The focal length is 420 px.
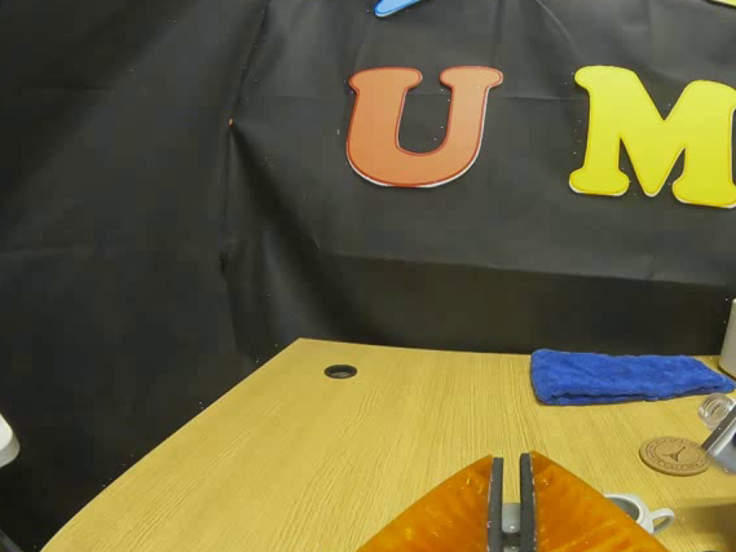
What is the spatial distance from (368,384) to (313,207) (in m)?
0.397

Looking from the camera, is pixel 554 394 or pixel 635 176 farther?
pixel 635 176

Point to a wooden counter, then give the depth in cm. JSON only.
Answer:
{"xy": [302, 462], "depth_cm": 39.7}

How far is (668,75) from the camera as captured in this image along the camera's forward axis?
1.780ft

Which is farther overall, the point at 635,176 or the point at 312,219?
the point at 312,219

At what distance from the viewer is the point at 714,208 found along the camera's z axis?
21.08 inches

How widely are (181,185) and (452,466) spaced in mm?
729

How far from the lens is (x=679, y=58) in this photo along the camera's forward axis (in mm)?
526

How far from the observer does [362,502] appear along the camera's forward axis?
330mm

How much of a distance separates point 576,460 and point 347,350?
18.37 inches

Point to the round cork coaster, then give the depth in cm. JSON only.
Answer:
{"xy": [674, 454], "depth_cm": 32.6}

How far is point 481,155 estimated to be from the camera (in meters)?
0.699

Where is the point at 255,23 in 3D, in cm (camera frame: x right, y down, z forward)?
(-33.3, -66.4, 79.8)

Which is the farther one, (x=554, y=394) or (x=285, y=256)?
(x=285, y=256)

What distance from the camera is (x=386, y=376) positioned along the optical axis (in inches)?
24.76

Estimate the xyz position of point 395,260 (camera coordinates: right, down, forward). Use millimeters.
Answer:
(49, -32, 756)

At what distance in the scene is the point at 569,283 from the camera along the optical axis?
651mm

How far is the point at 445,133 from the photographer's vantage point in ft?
2.367

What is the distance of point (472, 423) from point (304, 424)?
21.0 centimetres
